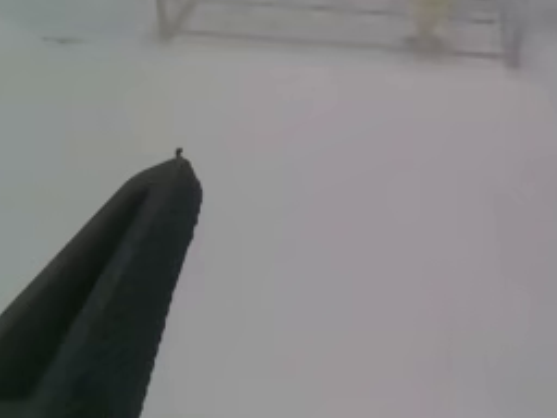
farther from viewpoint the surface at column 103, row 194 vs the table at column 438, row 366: the surface at column 103, row 194
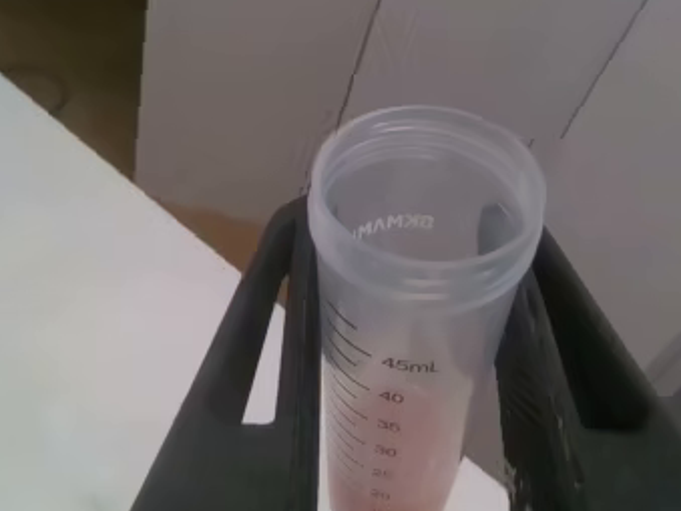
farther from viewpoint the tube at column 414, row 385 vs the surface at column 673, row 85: the surface at column 673, row 85
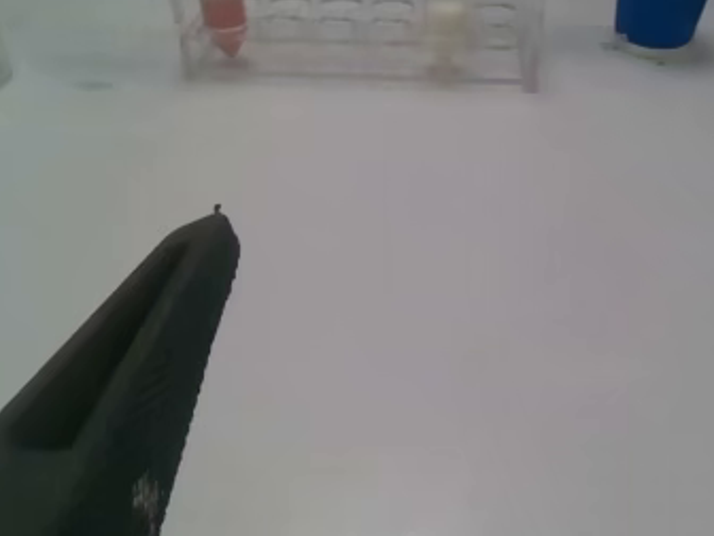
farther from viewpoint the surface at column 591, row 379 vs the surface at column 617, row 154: the surface at column 617, row 154
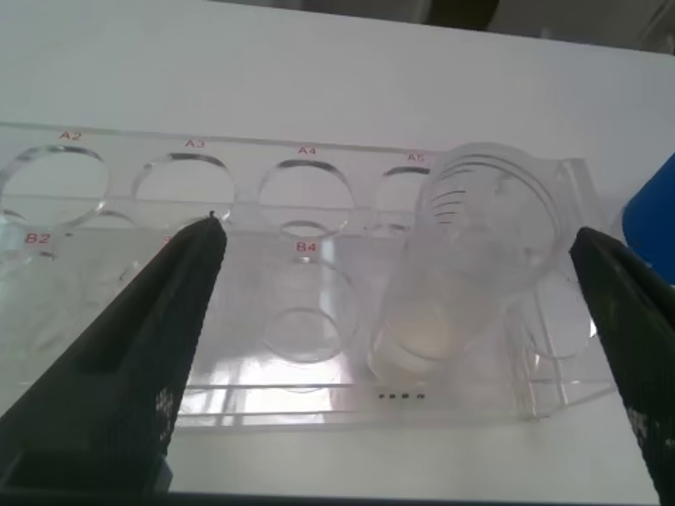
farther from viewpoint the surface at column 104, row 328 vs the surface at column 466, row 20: the surface at column 466, row 20
